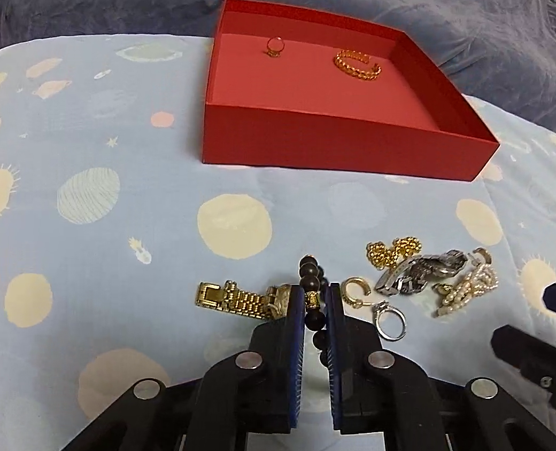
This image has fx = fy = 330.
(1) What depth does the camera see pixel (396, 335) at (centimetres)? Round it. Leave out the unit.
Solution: 17
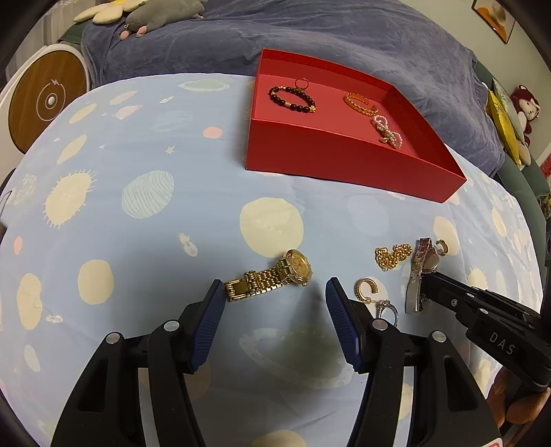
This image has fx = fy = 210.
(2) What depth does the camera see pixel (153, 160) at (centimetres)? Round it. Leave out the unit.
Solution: 16
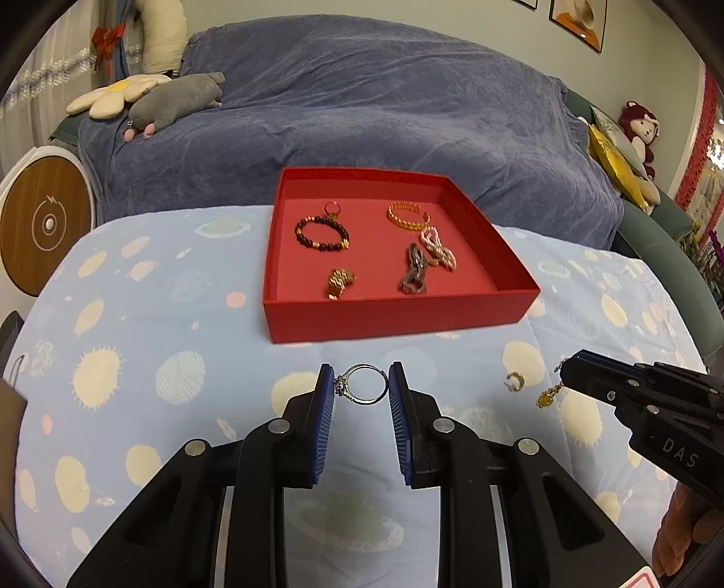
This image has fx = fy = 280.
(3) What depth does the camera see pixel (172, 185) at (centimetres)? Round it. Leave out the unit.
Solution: 68
